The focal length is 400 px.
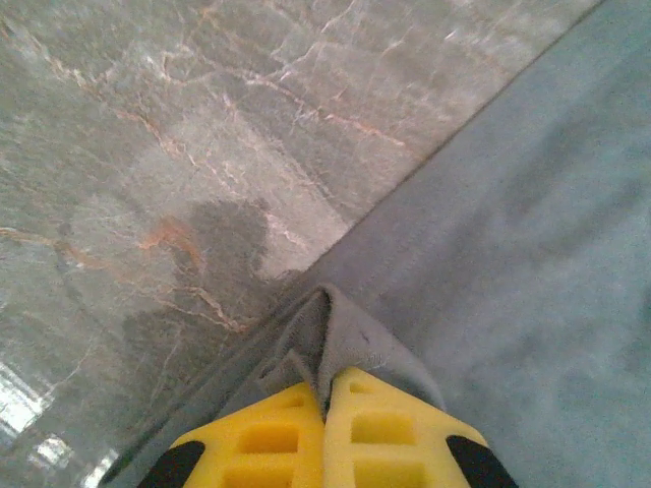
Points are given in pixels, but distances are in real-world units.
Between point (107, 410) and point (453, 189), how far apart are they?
12.9 centimetres

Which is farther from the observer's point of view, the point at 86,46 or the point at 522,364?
the point at 522,364

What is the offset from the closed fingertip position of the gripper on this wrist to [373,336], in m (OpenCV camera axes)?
(0.016, -0.006, 0.034)

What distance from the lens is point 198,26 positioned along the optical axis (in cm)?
11.7

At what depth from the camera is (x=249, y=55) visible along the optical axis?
0.121 meters

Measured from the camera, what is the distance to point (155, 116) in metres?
0.115

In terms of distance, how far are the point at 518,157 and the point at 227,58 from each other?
0.349 feet

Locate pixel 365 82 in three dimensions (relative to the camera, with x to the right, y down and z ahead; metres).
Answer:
(0.015, -0.053, 0.130)

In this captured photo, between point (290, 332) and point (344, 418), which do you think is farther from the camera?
point (290, 332)

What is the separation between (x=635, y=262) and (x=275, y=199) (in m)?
0.144

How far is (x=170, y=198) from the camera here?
11.7cm

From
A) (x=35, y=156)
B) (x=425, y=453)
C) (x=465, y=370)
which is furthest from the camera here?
(x=465, y=370)

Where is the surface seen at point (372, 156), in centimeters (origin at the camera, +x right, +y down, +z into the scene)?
(1.7, -2.9, 13.2)

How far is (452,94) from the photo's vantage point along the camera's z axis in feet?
0.453

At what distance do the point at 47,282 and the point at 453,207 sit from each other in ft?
0.418

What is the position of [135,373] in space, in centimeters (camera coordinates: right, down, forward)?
(-5.4, 3.7, 11.5)

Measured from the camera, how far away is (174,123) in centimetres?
11.6

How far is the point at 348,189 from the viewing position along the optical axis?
130 millimetres

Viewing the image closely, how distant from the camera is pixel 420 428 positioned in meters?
0.067

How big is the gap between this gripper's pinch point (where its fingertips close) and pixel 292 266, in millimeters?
44

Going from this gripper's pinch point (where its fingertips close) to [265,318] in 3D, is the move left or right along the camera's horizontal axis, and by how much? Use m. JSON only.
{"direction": "left", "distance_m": 0.018}

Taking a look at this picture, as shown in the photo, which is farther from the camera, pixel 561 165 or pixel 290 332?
pixel 561 165

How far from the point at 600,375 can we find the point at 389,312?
90mm

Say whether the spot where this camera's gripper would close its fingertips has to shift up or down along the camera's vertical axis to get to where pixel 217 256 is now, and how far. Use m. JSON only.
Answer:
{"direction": "up", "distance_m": 0.031}

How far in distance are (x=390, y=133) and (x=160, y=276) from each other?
85mm

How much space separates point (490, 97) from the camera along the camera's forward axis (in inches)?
5.59

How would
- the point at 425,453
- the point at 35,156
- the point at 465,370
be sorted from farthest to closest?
1. the point at 465,370
2. the point at 35,156
3. the point at 425,453
